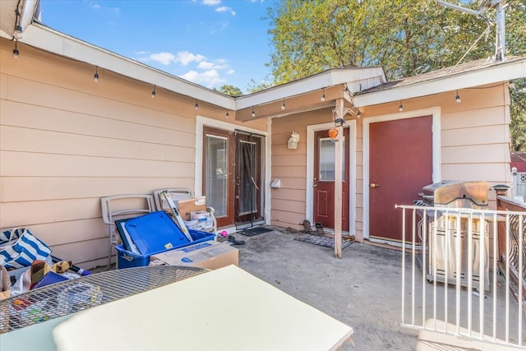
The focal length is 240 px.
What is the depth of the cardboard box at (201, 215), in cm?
347.3
